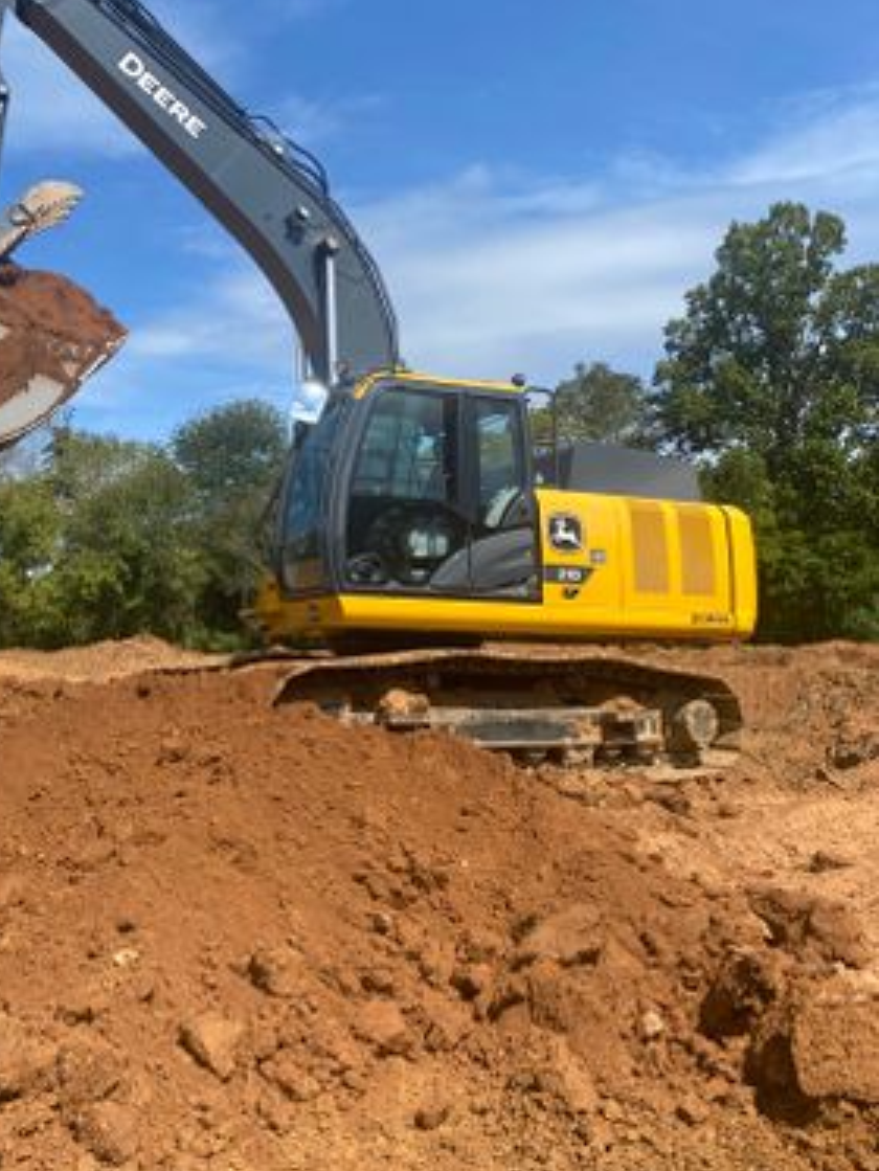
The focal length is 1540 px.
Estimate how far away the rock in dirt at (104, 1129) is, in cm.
452.7
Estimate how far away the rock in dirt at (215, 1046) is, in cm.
492.6
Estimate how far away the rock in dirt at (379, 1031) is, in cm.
510.2
